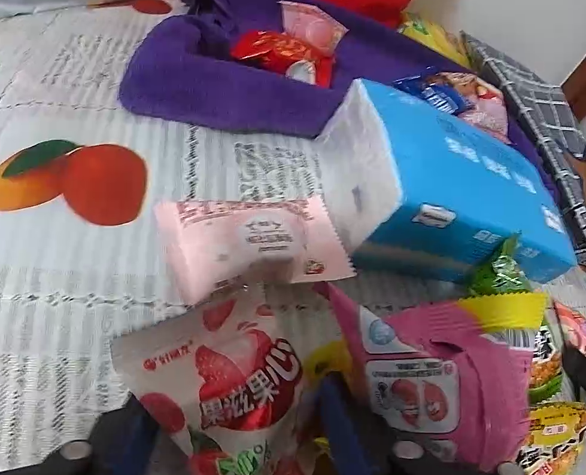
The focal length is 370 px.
The blue tissue pack located at column 445, row 182 appears at a camera distance of 14.8 centimetres.
Weighing the pink wrapper located at column 247, row 242 against pixel column 55, row 106 for camera distance, the nearer is the pink wrapper located at column 247, row 242.
In camera coordinates, the magenta pouch located at column 427, row 379 has a depth of 8.8 centimetres.
